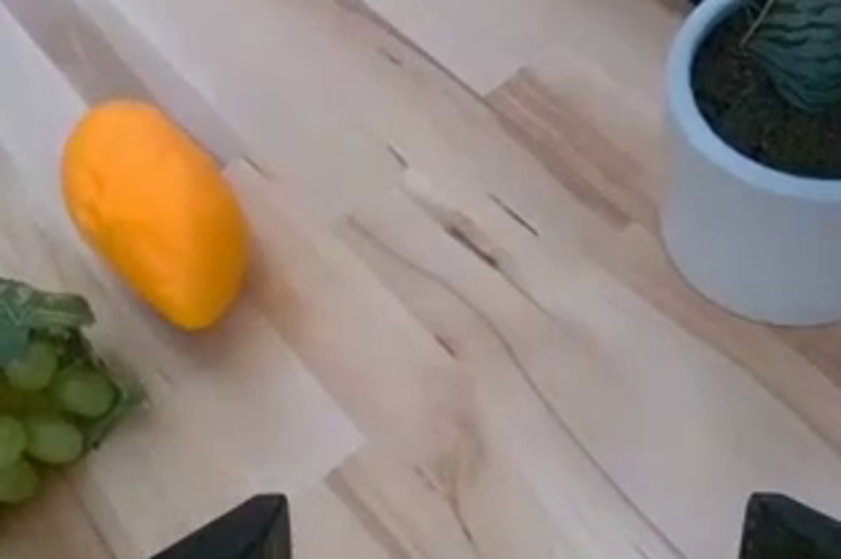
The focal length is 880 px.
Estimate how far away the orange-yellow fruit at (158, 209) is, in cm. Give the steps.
True size ≈ 5.2 cm
Edges: (110, 258), (209, 160)
Size in the image = √((209 − 110)² + (258 − 160)²) = 139 px
Depth = focal length × true size ÷ size in the image = 880 × 5.2 ÷ 139 = 32.9 cm
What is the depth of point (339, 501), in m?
0.306
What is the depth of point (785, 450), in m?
0.284
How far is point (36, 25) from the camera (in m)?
0.454
